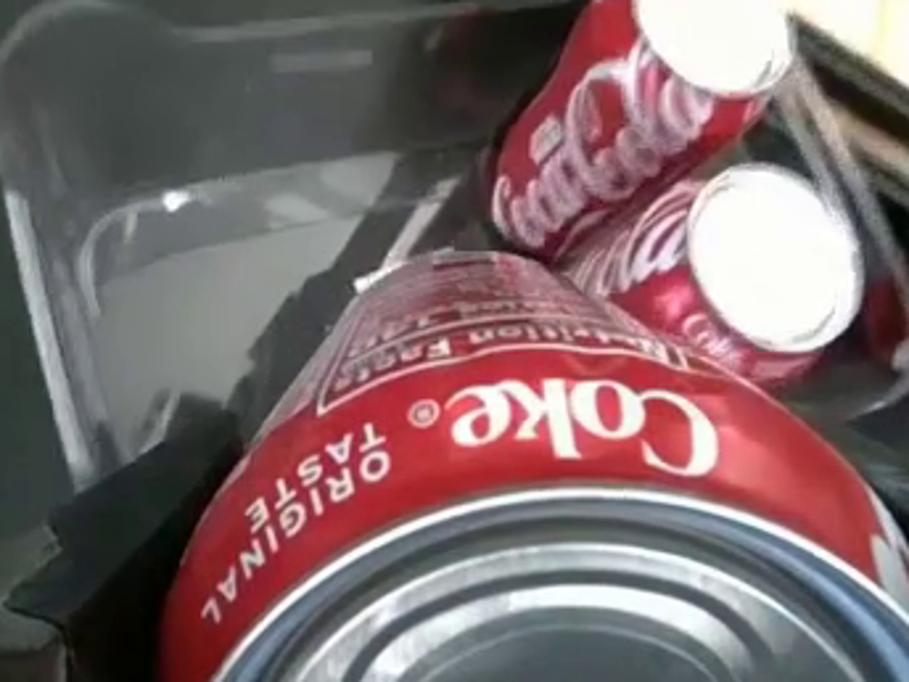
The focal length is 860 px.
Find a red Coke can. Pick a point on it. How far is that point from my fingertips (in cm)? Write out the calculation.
Where the fingertips would meet: pixel (488, 450), depth ~ 10.9 cm
Red Coke can: pixel (545, 567), depth ~ 6.4 cm
Ahead = object depth - fingertip depth = 6.4 - 10.9 = -4.5 cm
Right of the fingertips ~ 0.0 cm
Down from the fingertips ~ 0.1 cm
Total distance = sqrt(ahead**2 + right**2 + down**2) = sqrt((-4.5)**2 + 0.0**2 + 0.1**2) = 4.5 cm
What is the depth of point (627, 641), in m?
0.066
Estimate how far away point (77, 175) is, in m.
0.328
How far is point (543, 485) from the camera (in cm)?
6.3
